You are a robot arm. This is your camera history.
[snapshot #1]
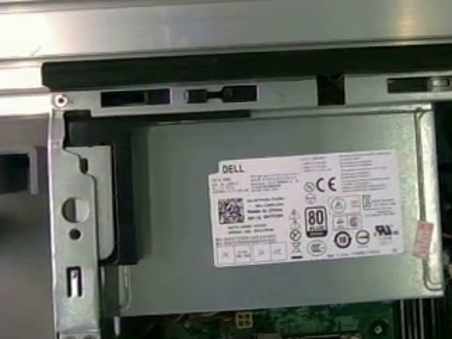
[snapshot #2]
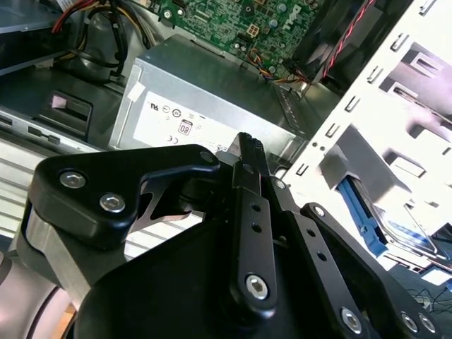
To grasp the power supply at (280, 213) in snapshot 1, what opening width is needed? approx. 76 mm
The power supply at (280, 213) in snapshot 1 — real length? approx. 121 mm
